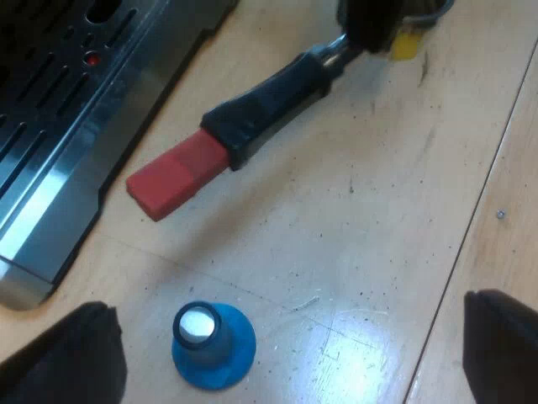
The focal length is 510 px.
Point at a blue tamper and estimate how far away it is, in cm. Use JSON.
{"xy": [214, 344], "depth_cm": 25.9}
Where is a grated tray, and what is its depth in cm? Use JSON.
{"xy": [33, 160], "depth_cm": 31.1}
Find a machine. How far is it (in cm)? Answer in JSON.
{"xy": [50, 127], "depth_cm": 31.9}
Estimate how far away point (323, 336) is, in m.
0.318
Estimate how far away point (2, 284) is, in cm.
29.4
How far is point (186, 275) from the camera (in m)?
0.337
